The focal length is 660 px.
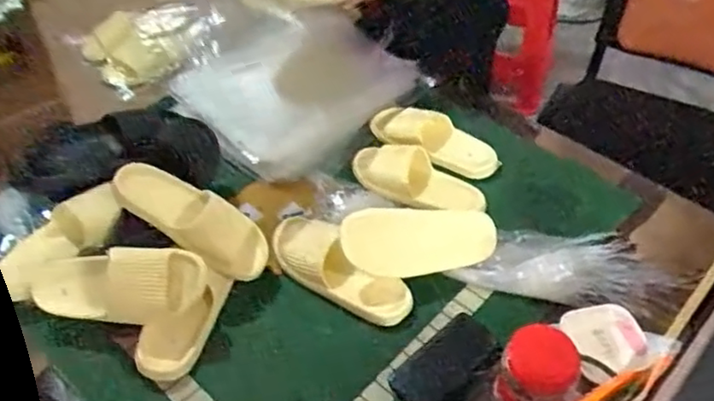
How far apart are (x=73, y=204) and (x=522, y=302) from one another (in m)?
0.678

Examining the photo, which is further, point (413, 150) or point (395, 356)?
point (413, 150)

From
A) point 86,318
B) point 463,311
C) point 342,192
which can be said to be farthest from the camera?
point 342,192

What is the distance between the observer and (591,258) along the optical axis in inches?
40.72

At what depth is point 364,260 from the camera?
99.0cm

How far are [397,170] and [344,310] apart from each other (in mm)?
270

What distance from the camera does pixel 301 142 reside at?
1.282m

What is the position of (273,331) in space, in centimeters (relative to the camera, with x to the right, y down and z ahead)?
(-12.2, 19.2, 96.6)

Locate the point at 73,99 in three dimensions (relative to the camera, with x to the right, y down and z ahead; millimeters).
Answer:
(-554, -197, 1287)

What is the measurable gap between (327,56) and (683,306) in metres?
0.748

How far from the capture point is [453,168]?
3.896 ft

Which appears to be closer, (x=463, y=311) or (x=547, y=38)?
(x=463, y=311)

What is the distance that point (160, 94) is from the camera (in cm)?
124.5

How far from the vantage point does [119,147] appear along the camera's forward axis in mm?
1069

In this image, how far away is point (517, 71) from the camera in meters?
2.132

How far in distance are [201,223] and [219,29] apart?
19.17 inches

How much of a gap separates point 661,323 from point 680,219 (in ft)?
0.707

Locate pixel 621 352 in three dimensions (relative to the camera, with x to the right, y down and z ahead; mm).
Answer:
(367, 212, 917)

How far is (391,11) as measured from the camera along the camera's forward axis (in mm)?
1215

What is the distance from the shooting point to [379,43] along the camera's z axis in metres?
1.295

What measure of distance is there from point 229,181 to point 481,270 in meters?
0.459

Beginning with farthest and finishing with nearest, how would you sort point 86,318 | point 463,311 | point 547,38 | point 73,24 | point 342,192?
point 547,38, point 73,24, point 342,192, point 463,311, point 86,318

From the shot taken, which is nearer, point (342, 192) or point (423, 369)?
point (423, 369)
